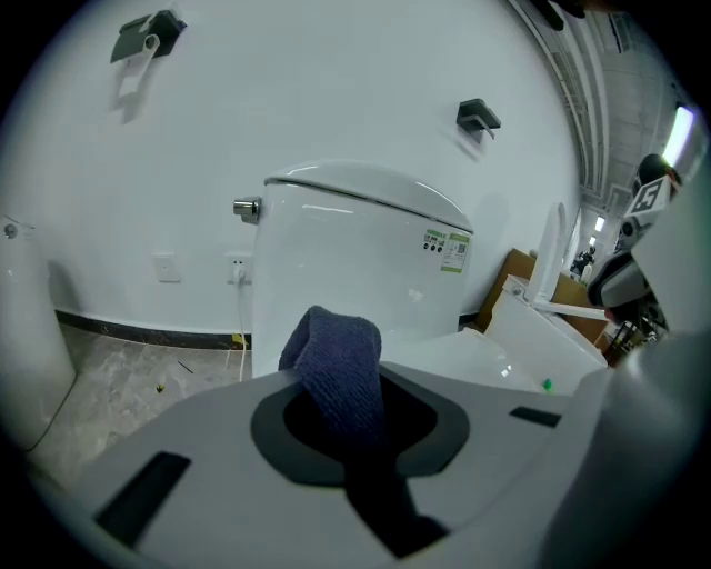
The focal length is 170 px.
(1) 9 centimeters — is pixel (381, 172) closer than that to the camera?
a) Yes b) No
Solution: b
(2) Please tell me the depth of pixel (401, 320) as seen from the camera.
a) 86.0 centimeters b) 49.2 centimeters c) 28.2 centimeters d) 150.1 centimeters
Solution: c
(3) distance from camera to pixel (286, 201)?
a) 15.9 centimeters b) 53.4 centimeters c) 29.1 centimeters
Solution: a
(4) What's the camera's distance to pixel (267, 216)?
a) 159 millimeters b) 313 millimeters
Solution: a
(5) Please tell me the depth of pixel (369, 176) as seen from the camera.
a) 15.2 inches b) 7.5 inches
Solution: b
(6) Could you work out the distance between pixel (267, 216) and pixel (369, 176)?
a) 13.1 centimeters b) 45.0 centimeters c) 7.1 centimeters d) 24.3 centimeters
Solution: a
